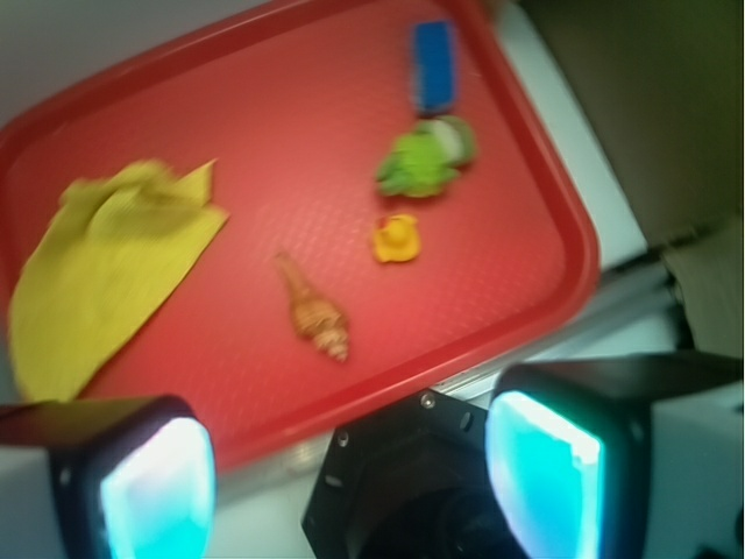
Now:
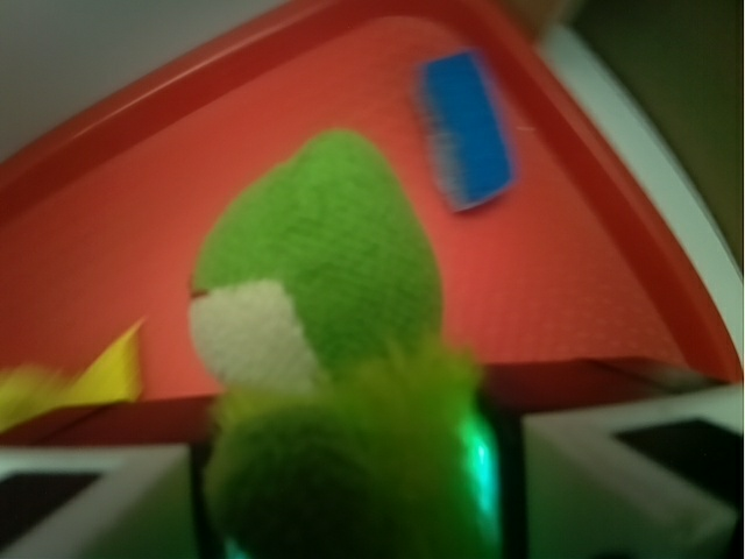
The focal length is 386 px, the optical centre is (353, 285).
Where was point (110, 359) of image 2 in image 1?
[197, 172]
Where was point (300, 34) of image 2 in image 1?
out of view
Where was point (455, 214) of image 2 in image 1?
[417, 117]
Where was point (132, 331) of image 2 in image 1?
[210, 162]
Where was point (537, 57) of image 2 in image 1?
[487, 29]
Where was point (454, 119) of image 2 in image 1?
[425, 59]
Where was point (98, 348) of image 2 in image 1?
[186, 172]
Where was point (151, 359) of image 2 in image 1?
[219, 181]
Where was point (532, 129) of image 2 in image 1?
[480, 76]
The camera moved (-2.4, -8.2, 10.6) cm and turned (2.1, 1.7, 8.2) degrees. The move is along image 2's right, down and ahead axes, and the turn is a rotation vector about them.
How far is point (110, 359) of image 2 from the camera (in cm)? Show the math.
In image 1: (197, 172)
Lens distortion: too large to triangulate
Depth ≈ 15.6 cm
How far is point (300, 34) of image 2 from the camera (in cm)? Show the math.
In image 1: out of view, so can't triangulate
Depth ≈ 18.5 cm
